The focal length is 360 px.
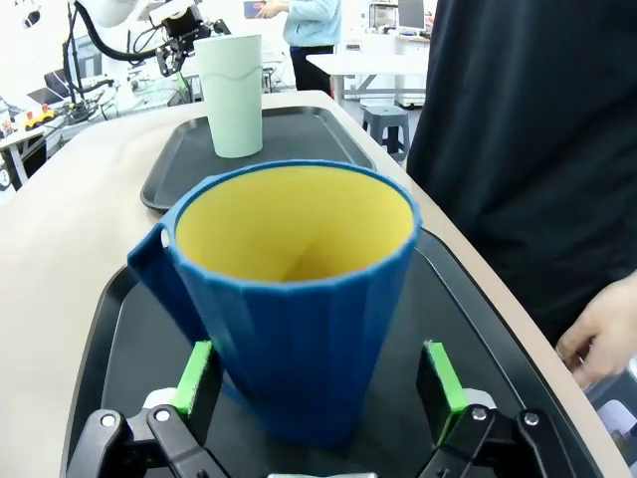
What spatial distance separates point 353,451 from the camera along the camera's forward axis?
15.8 centimetres

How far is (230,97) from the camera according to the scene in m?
0.404

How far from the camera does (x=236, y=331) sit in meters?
0.095

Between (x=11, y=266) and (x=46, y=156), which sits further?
(x=46, y=156)

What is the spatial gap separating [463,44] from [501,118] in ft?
0.307

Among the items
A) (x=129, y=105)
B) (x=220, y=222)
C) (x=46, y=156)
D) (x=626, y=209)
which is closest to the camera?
(x=220, y=222)

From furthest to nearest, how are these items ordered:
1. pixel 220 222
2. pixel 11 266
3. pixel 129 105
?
pixel 129 105 → pixel 11 266 → pixel 220 222

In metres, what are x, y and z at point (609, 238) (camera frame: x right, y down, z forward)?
(0.284, -0.009, 0.269)

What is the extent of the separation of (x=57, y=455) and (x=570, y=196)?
458 mm

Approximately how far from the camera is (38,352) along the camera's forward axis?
0.203 m

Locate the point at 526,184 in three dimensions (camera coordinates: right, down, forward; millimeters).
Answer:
(210, -64, 320)

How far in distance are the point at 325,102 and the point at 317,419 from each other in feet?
2.202

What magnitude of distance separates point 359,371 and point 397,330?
0.373 ft

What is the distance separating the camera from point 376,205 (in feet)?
0.409

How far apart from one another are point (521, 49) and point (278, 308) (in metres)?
0.339

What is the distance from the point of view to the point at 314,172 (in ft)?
0.440

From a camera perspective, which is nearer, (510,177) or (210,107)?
(510,177)

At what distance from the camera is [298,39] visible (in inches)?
67.96

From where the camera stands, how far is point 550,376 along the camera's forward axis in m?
0.188

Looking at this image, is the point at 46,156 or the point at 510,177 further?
the point at 46,156

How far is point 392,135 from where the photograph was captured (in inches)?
97.71

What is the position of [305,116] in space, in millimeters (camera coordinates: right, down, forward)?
(-26, -234, 611)

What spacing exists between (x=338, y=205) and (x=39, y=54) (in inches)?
172.02
